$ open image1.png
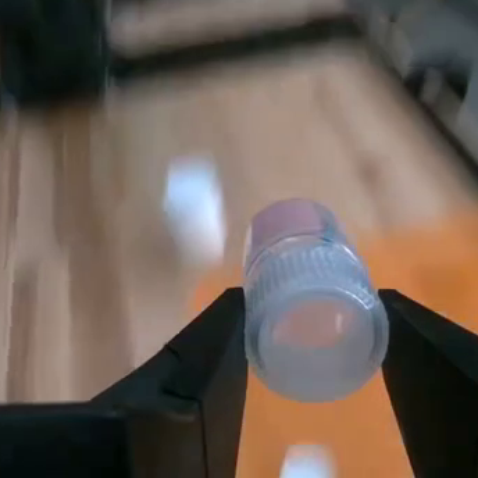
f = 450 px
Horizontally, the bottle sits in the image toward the right.
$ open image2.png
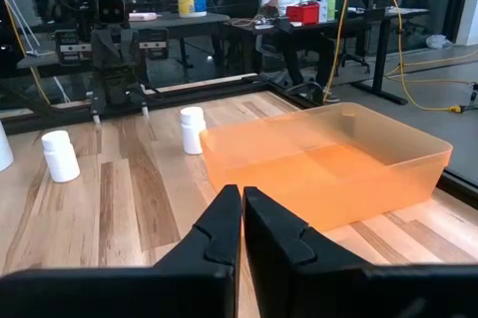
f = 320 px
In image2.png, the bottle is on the left.
